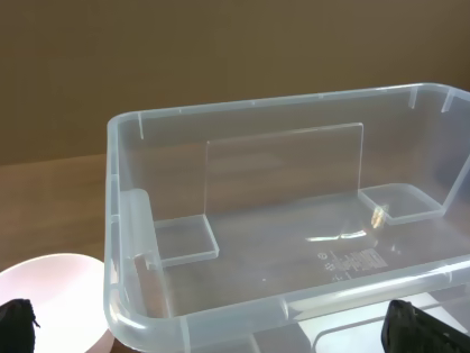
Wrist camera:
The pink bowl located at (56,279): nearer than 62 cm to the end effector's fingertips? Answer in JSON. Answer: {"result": true}
